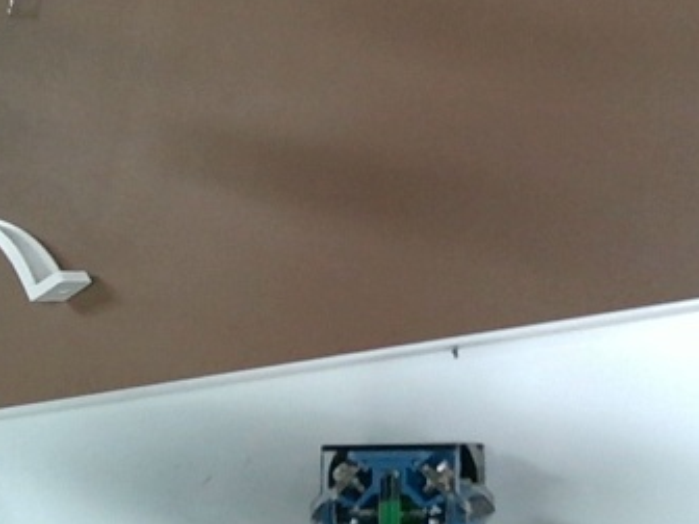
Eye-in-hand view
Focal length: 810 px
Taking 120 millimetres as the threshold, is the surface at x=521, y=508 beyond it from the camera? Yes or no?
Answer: Yes.
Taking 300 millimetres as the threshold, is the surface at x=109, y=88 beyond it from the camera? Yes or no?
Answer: Yes.
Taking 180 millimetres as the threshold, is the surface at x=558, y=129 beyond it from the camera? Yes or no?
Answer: Yes.
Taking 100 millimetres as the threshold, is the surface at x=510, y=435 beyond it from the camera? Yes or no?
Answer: Yes.
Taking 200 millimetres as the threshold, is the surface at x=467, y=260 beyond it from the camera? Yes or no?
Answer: Yes.
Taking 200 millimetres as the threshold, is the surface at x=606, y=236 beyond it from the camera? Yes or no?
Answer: Yes.
